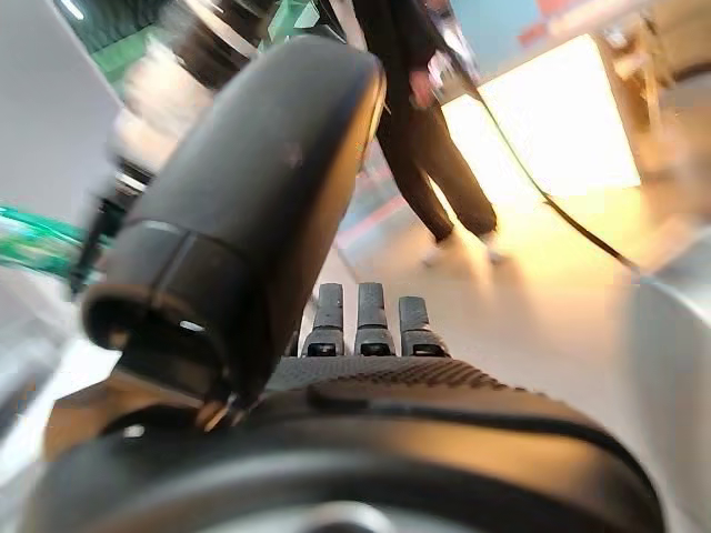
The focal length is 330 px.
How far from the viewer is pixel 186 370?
0.05m

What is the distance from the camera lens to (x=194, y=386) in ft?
0.15

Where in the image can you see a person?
(429, 143)
